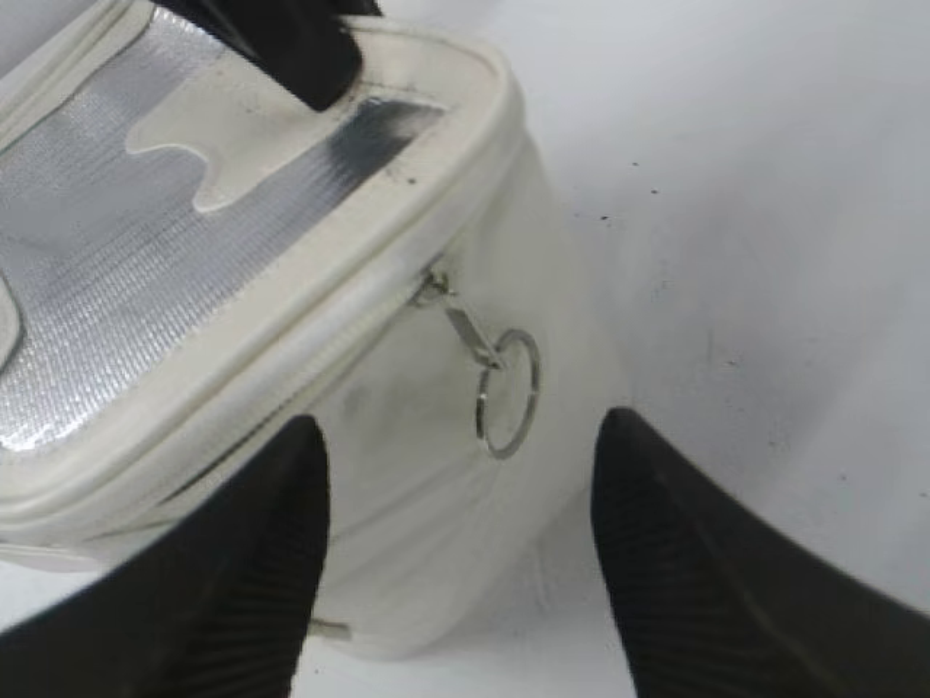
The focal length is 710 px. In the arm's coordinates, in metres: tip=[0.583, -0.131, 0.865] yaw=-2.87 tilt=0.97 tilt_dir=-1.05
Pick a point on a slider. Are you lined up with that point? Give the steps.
Slider: at (430, 285)
Going straight down, the gripper lands at: (586, 577)
Offset right in the picture ≈ -0.009 m
Offset up in the picture ≈ 0.044 m
Picture right, in the arm's axes = (cos(yaw), sin(yaw)) = (cos(-2.87), sin(-2.87)) = (-0.963, -0.268)
Picture up, in the arm's axes = (-sin(yaw), cos(yaw)) = (0.268, -0.963)
Move = offset right × picture right + offset up × picture up = -0.009 × (-0.963, -0.268) + 0.044 × (0.268, -0.963) = (0.020, -0.040) m
New position = tip + move = (0.583, -0.131) + (0.020, -0.040) = (0.603, -0.171) m
Length of the move = √(0.020² + (-0.040)²) = 0.045 m
Lined up (within 0.02 m)? 0.045 ≥ 0.02, so no
